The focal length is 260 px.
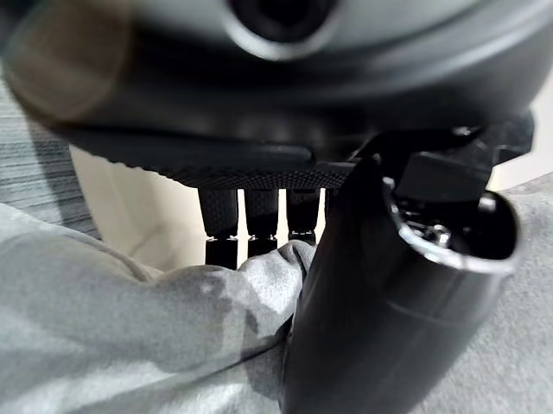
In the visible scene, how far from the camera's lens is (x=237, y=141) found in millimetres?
65

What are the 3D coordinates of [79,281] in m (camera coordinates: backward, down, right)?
(-0.108, 0.027, -0.086)

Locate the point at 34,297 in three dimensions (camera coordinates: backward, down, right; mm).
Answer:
(-104, 32, -101)

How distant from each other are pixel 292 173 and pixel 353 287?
0.135 ft

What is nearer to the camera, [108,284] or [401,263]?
[401,263]

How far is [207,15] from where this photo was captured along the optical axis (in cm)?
4.3

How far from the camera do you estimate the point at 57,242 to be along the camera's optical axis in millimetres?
116

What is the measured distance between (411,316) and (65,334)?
0.125 meters

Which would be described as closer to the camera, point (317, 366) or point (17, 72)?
point (17, 72)

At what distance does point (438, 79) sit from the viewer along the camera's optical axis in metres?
0.051

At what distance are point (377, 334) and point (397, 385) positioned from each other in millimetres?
24

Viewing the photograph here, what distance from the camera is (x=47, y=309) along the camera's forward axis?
0.103 m

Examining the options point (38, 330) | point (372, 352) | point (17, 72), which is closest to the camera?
point (17, 72)

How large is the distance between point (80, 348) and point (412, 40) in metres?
0.140

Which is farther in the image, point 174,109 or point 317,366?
point 317,366

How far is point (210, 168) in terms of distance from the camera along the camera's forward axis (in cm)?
8.0

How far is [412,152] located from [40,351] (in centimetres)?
14.5

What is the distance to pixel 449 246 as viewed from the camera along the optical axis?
0.065m

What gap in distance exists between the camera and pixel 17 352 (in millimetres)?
96

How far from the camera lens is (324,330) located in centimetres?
8.4

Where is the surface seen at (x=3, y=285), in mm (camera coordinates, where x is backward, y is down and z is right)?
(-102, 27, -114)

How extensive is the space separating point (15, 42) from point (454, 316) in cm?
10.5

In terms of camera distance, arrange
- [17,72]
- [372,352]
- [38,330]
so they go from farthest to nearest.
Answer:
[38,330] > [372,352] > [17,72]
